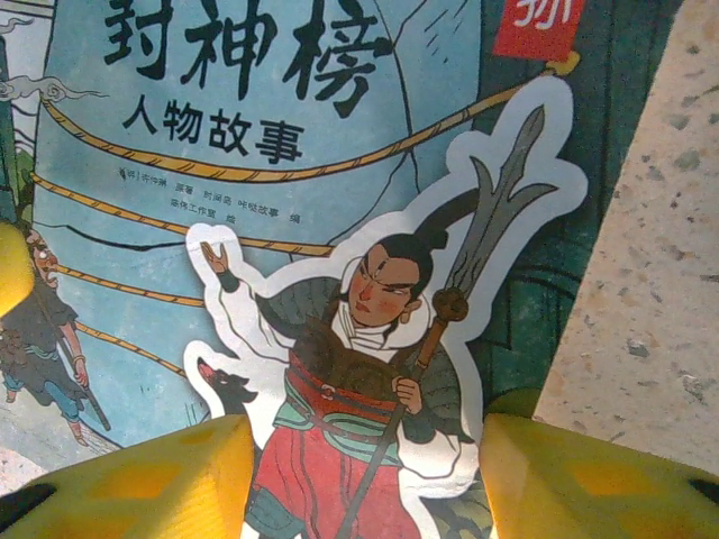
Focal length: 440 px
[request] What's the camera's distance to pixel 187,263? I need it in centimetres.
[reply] 11.4
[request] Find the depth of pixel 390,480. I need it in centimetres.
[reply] 10.3
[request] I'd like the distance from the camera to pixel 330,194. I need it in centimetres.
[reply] 9.6
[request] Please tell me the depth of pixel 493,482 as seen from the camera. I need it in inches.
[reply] 3.4
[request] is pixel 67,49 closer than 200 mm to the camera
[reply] Yes
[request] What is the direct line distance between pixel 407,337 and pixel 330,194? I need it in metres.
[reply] 0.035
